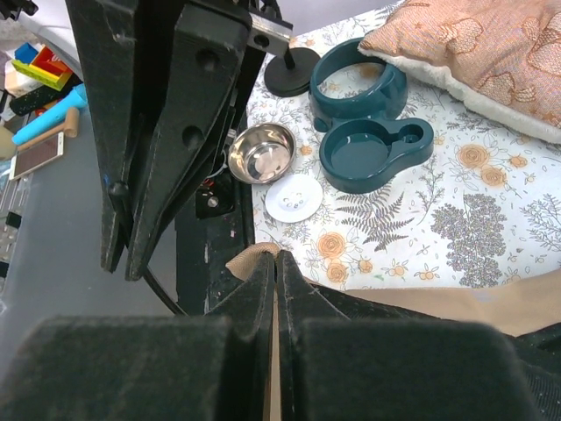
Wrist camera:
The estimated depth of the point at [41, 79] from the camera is 75.9 cm.
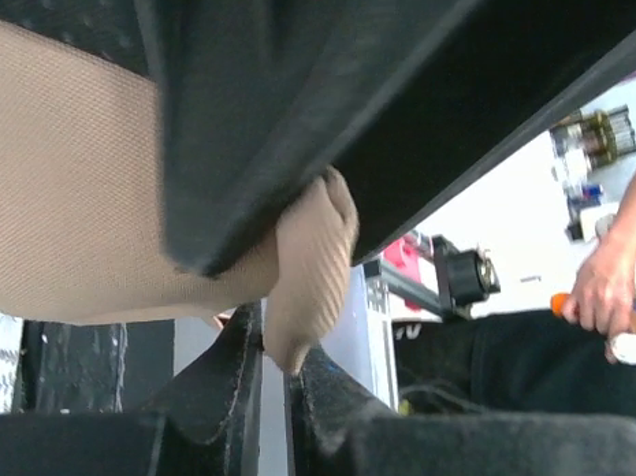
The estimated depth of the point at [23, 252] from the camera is 11.9 cm.
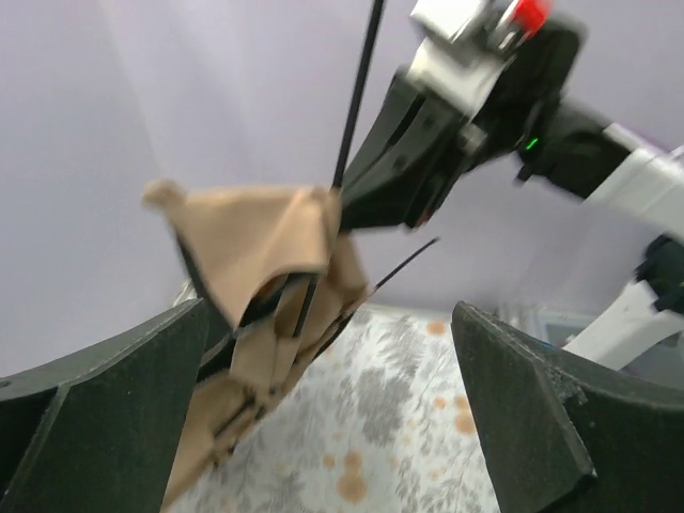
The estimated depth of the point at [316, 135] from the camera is 75.2 cm.
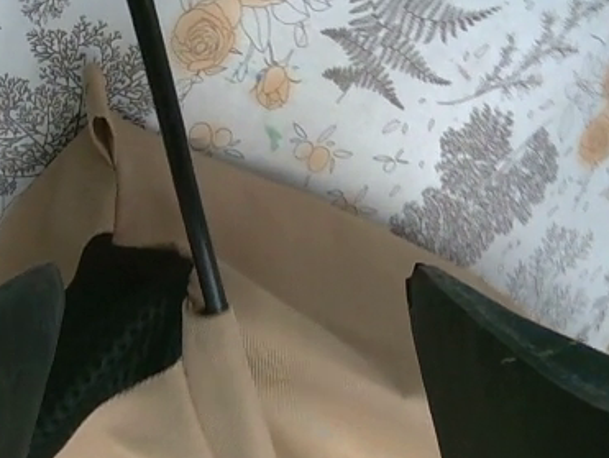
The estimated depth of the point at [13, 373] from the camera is 11.2 cm.
